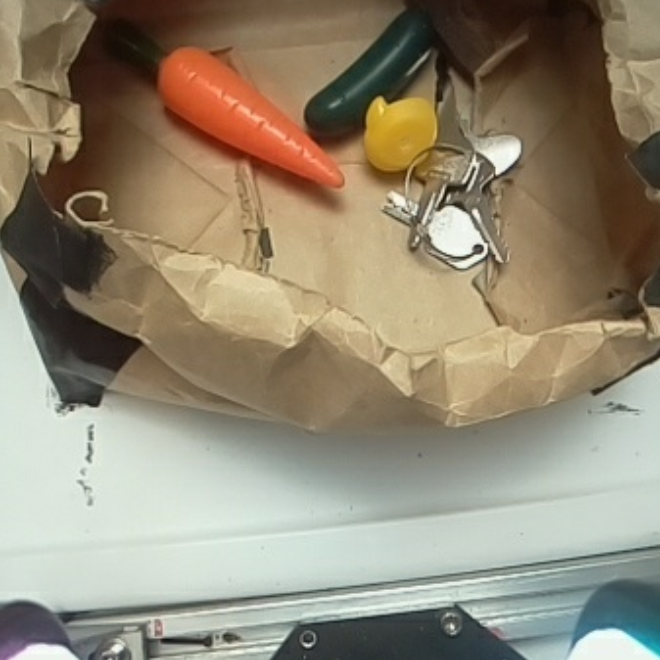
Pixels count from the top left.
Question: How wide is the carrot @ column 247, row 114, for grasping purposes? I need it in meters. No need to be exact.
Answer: around 0.03 m

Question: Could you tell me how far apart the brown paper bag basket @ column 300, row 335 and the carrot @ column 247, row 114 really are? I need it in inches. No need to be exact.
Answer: around 6 in

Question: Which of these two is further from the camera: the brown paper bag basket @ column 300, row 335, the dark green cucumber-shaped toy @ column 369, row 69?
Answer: the dark green cucumber-shaped toy

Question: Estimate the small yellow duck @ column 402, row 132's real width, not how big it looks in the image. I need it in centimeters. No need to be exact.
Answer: around 3 cm

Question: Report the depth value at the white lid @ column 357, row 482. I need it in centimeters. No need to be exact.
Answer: around 30 cm

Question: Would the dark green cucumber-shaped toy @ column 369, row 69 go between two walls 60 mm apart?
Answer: yes

